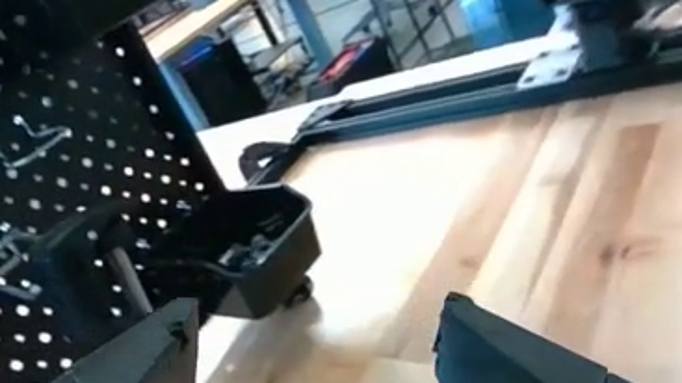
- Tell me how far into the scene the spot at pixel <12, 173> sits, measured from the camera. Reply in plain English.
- Roughly 37.3 cm.
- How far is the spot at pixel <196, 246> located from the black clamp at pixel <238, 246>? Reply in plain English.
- Looks like 3.5 cm.
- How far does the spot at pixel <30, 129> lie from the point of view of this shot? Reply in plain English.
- Approximately 38.5 cm.
